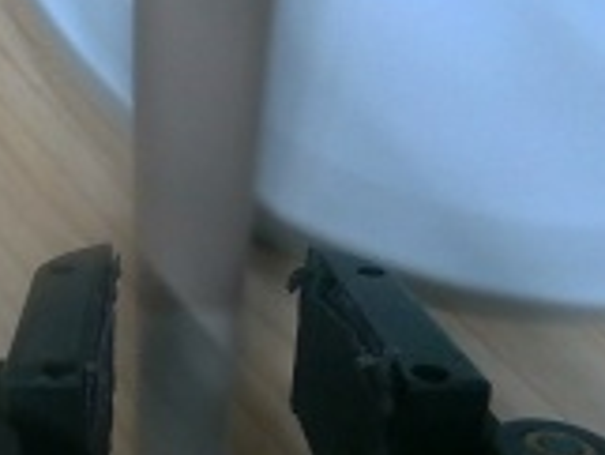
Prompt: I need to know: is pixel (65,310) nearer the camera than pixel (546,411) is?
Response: yes

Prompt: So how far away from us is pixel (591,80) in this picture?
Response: 148 millimetres

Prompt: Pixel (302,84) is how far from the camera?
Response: 137 millimetres

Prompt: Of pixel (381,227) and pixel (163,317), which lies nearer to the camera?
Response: pixel (163,317)

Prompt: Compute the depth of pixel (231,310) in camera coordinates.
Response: 113 millimetres

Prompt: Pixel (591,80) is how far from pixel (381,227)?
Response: 44 millimetres

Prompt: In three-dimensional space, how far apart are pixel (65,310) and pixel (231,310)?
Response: 33 millimetres

